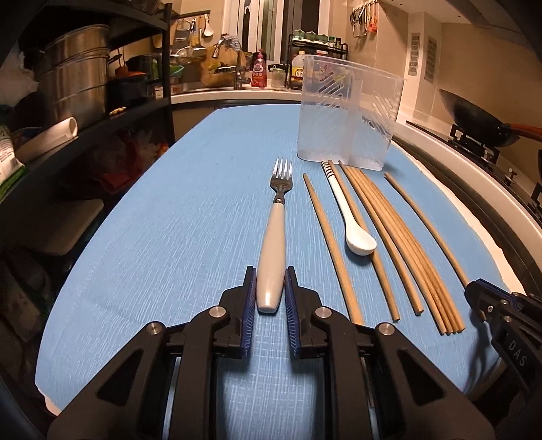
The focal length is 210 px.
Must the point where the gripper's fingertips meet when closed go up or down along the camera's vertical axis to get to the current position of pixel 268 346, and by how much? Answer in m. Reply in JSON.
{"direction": "down", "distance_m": 0.032}

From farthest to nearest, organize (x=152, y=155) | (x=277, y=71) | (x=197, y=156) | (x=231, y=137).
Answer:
1. (x=277, y=71)
2. (x=152, y=155)
3. (x=231, y=137)
4. (x=197, y=156)

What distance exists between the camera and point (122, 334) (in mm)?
86

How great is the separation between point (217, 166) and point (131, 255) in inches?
6.48

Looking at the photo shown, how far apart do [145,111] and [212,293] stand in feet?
2.435

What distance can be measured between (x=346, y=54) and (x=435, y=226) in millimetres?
1464

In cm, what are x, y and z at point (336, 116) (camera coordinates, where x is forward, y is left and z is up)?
(25.0, -8.9, 14.1)

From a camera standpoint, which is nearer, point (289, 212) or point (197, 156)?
point (289, 212)

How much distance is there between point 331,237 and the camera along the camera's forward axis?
16.1 cm

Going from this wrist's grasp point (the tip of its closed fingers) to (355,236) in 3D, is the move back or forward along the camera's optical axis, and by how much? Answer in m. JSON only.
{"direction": "forward", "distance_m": 0.020}

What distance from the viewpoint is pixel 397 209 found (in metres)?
0.205

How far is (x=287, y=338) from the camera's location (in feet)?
0.327

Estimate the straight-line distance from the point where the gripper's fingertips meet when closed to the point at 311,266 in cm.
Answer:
3.0

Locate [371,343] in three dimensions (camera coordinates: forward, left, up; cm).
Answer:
(6.2, -3.8, -4.7)

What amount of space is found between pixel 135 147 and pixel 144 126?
29.7 centimetres

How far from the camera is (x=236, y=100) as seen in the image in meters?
0.818

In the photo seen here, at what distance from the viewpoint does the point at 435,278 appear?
124 mm

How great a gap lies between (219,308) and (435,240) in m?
0.213

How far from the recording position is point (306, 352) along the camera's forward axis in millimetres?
64

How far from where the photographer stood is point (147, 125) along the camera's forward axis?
2.682 feet

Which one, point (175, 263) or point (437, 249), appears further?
point (437, 249)

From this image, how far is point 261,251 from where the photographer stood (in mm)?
143

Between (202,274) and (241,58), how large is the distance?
137.6 centimetres

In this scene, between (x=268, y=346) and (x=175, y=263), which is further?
(x=175, y=263)

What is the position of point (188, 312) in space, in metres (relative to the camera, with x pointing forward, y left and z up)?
(0.107, 0.049, -0.054)

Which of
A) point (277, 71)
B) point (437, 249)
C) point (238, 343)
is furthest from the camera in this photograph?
point (277, 71)

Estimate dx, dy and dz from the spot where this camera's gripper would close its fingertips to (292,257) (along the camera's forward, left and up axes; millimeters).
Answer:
(16, -15, 8)
